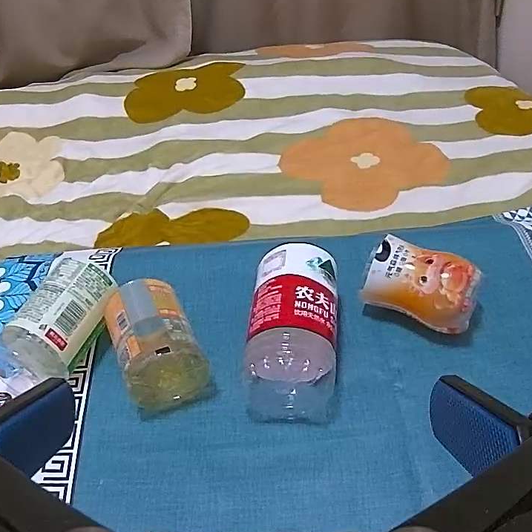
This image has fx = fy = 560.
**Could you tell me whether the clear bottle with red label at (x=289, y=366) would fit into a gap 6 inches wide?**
Yes

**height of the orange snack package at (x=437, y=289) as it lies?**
2.3 inches

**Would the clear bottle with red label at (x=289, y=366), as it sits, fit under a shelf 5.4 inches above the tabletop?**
Yes

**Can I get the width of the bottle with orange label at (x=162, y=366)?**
2.1 inches

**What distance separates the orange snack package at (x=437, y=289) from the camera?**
15.0 inches

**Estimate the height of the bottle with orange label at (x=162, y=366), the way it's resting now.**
2.3 inches

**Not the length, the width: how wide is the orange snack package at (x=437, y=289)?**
2.0 inches

